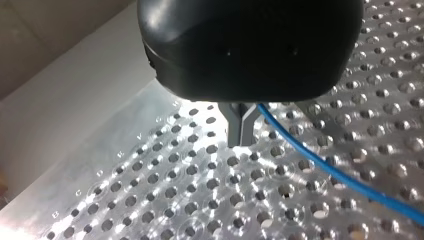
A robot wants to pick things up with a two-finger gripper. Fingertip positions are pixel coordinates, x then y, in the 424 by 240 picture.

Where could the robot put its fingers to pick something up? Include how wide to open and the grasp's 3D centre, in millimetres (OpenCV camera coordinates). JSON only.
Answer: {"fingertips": [[255, 117], [328, 164]], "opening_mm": 60, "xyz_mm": [44, 5, 187]}

